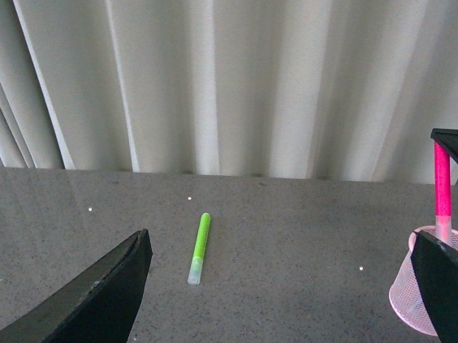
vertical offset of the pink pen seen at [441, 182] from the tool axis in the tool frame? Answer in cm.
down 10.4 centimetres
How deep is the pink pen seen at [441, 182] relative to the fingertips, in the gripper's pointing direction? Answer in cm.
20.7 centimetres
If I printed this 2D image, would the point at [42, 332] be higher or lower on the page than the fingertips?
lower
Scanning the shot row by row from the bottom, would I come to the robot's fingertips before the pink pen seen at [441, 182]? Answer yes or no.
yes
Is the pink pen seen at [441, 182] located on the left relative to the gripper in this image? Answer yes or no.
no
